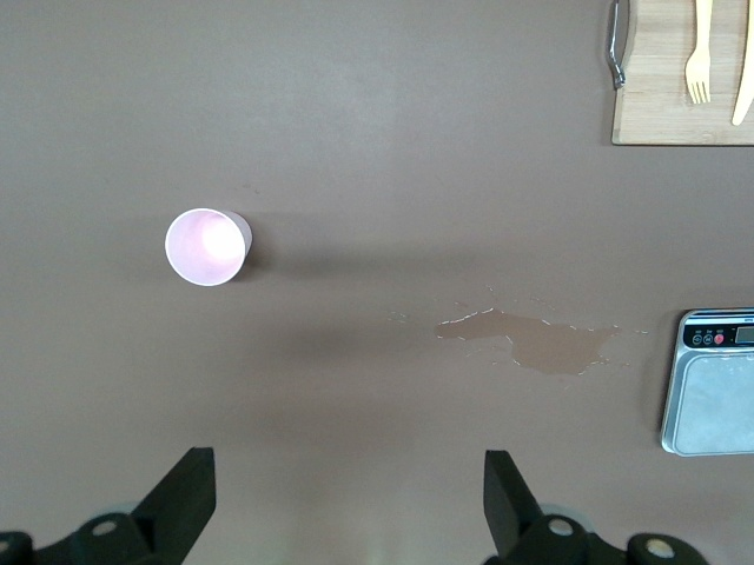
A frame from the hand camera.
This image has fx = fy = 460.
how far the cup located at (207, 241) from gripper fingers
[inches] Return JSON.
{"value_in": 16}

